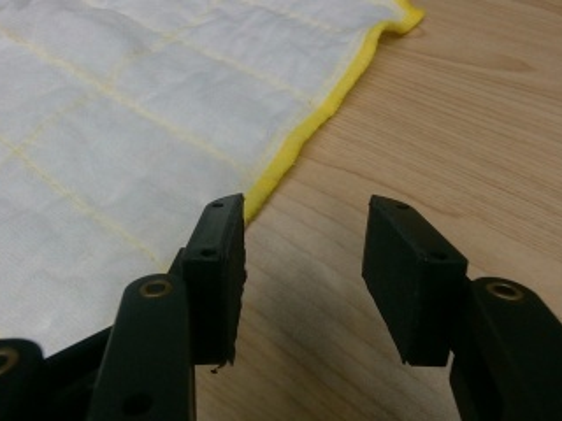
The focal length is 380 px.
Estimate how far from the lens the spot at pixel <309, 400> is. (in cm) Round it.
The spot at pixel <309, 400> sits about 11 cm away.
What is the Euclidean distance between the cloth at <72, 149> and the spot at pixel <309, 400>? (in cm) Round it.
That's roughly 13 cm.
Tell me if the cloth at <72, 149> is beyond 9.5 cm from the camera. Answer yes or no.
yes
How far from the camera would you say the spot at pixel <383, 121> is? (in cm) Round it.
It's 16 cm away.
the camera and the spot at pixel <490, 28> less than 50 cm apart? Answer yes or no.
yes
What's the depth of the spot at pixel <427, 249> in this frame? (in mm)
The depth is 73 mm.
